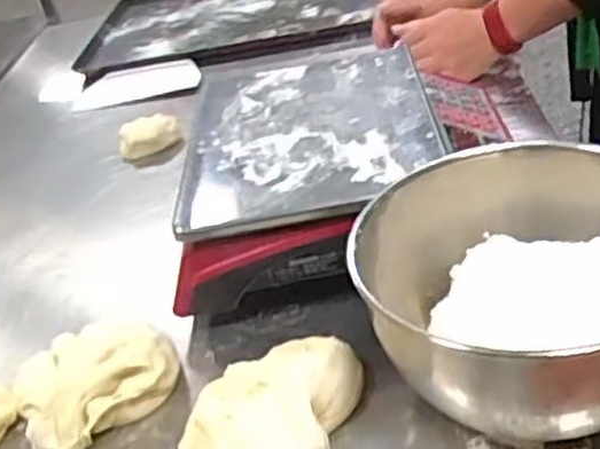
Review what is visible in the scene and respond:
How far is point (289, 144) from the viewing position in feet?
2.29

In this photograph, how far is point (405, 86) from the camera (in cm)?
75.2

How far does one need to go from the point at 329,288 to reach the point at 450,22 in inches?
16.47

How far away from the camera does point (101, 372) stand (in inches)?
23.47

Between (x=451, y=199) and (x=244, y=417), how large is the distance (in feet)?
0.70

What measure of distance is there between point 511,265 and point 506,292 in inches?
0.94

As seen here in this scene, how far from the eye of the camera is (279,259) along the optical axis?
25.27 inches

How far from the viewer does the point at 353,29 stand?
1.14 metres

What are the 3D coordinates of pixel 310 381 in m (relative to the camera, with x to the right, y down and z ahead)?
(0.007, 0.108, 0.551)

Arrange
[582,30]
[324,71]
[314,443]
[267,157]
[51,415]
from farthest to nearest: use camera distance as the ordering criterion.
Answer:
[582,30] → [324,71] → [267,157] → [51,415] → [314,443]

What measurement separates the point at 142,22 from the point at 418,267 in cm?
90.1

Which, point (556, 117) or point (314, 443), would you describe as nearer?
point (314, 443)

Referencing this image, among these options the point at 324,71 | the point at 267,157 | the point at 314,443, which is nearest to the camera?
the point at 314,443

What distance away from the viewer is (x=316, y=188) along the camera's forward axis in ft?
2.07

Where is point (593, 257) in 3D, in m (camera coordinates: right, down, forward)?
(0.221, 0.025, 0.592)

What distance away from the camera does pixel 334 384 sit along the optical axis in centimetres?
55.6

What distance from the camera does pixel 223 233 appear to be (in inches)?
24.42

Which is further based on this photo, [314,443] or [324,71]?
[324,71]

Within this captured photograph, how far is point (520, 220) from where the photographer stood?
0.59m

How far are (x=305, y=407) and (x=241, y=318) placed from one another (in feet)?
0.53

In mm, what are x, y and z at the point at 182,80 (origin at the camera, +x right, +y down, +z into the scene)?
(-170, -210, 1168)

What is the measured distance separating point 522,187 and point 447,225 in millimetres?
61

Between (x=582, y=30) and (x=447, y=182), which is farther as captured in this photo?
(x=582, y=30)
